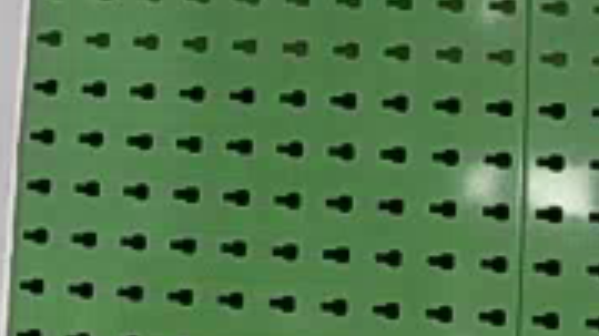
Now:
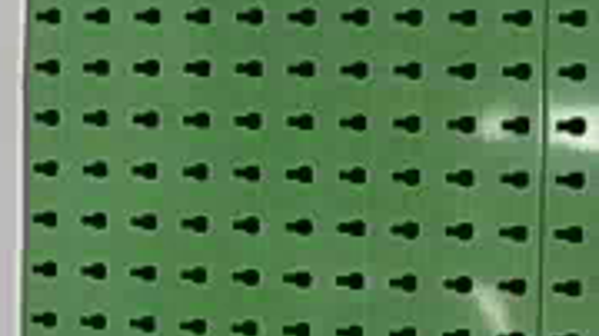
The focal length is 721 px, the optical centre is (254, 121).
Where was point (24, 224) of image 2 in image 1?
[10, 289]
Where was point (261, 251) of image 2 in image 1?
[244, 324]
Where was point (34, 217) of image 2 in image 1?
[21, 282]
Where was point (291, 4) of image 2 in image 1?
[283, 82]
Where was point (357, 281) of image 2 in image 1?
out of view
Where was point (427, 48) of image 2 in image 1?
[413, 131]
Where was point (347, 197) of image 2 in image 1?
[331, 274]
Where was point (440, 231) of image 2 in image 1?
[421, 311]
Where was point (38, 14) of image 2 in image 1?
[36, 84]
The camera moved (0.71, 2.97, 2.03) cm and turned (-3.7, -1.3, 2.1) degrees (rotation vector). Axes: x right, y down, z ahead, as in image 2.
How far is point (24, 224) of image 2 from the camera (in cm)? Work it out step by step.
Same point in image 1: (10, 289)
Lens distortion: small
Corrected for the turn = (10, 289) rotated by (3.7, 1.3, -2.1) degrees = (36, 248)
Shift in y = 248 − 224 = 24 px
Pixels from centre = 248 − 121 = 127 px
Depth = (focal length × move down − pixels from centre × move ahead) ÷ shift = (721 × 2.97 − 127 × 2.03) ÷ 24 = (2141.37 − 257.81) ÷ 24 = 1883.56 ÷ 24 = 78.5 cm
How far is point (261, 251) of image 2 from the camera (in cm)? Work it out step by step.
Same point in image 1: (244, 324)
Lens distortion: small
Corrected for the turn = (244, 324) rotated by (3.7, 1.3, -2.1) degrees = (267, 275)
Shift in y = 275 − 251 = 24 px
Pixels from centre = 275 − 121 = 154 px
Depth = (focal length × move down − pixels from centre × move ahead) ÷ shift = (721 × 2.97 − 154 × 2.03) ÷ 24 = (2141.37 − 312.62) ÷ 24 = 1828.75 ÷ 24 = 76.2 cm
